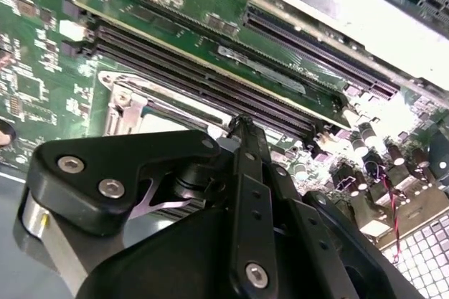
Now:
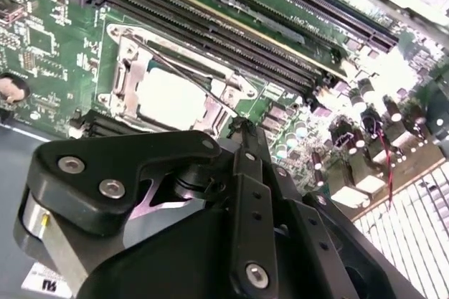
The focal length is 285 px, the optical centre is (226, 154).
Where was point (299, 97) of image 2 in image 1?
[299, 141]
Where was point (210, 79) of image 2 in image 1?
[206, 125]
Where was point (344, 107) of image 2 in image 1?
[345, 150]
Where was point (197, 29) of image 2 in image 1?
[193, 77]
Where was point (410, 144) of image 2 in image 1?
[414, 187]
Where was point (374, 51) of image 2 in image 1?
[375, 97]
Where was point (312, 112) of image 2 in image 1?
[313, 158]
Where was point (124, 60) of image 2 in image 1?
[116, 106]
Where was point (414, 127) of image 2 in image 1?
[417, 169]
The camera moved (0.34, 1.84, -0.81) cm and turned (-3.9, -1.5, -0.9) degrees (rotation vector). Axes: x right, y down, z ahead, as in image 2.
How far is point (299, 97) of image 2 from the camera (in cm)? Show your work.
Same point in image 1: (299, 141)
Lens distortion: small
Without the rotation = (299, 141) rotated by (3.9, 1.5, 0.9) degrees = (308, 123)
Parallax in y = 123 - 97 = 26 px
Pixels from centre = 123 - 154 = -31 px
Depth = (focal length * move down - pixels from centre * move ahead) / parallax = (285 * 1.84 - (-31) * (-0.81)) / 26 = (524.4 - 25.11) / 26 = 499.29 / 26 = 19.2 cm
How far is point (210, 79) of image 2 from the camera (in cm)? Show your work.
Same point in image 1: (206, 125)
Lens distortion: small
Without the rotation = (206, 125) rotated by (3.9, 1.5, 0.9) degrees = (214, 105)
Parallax in y = 105 - 79 = 26 px
Pixels from centre = 105 - 154 = -49 px
Depth = (focal length * move down - pixels from centre * move ahead) / parallax = (285 * 1.84 - (-49) * (-0.81)) / 26 = (524.4 - 39.69) / 26 = 484.71 / 26 = 18.6 cm
